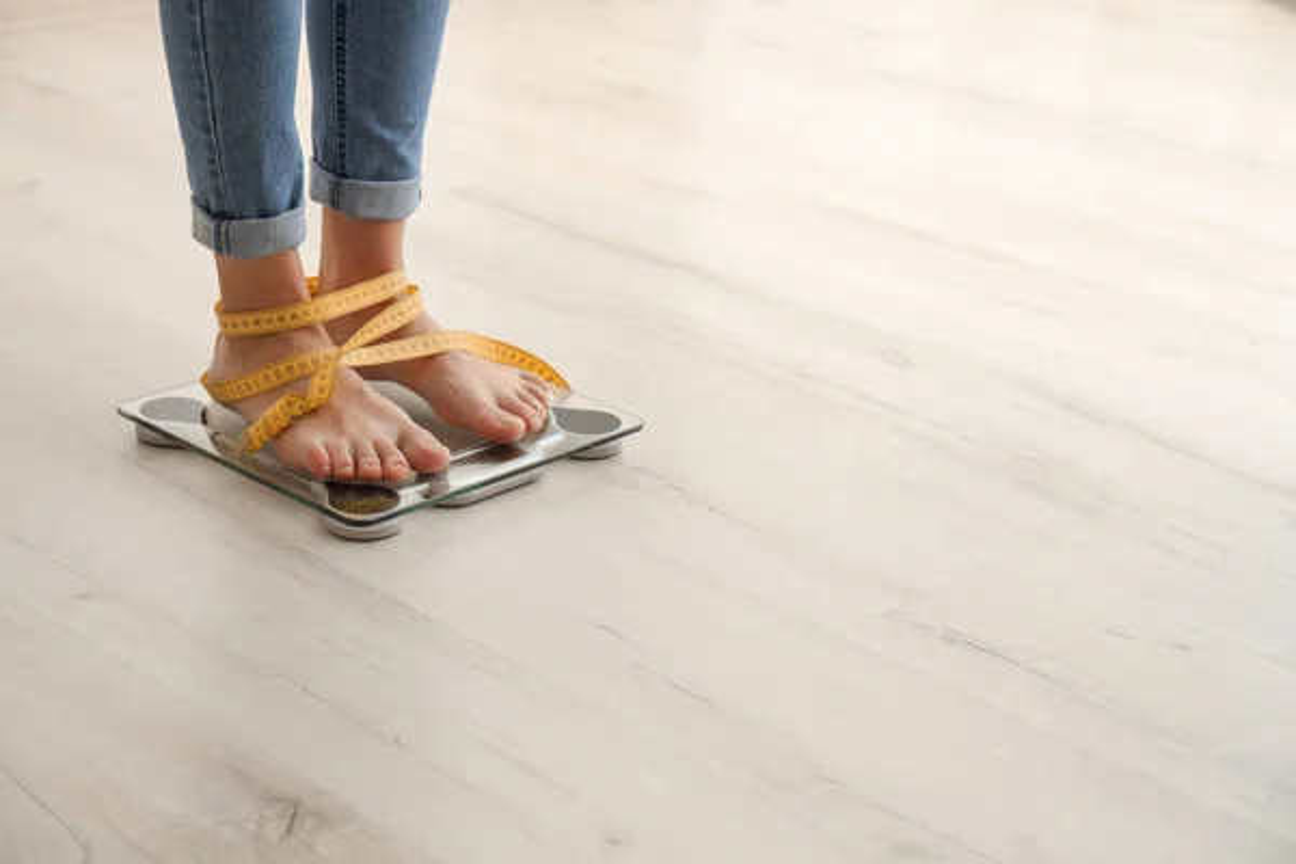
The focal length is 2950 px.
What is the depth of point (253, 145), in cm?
229.6
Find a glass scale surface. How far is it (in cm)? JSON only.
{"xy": [385, 497], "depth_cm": 232.3}
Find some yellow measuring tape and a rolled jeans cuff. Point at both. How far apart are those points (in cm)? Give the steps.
Yellow measuring tape: at (346, 351), depth ≈ 239.5 cm
Rolled jeans cuff: at (251, 232), depth ≈ 232.7 cm
Offset across the image ≈ 11.4 cm
Depth offset = 239.5 - 232.7 = 6.8 cm
Distance = √(offset across the image² + depth offset²) = √(11.4² + 6.8²) = 13.3 cm
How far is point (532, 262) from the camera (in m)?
2.93
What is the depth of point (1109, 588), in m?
2.28
